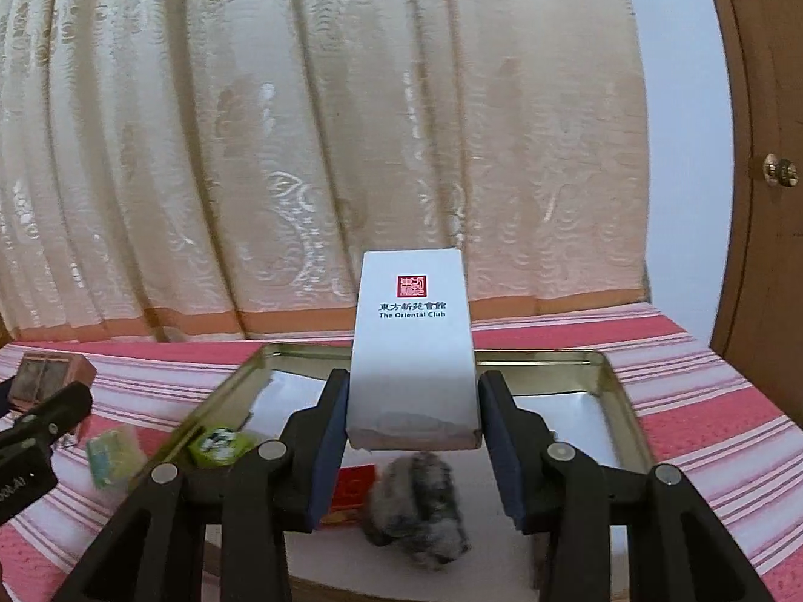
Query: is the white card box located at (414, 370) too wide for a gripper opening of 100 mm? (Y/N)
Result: N.
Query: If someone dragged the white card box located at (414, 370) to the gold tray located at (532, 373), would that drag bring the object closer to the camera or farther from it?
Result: Farther.
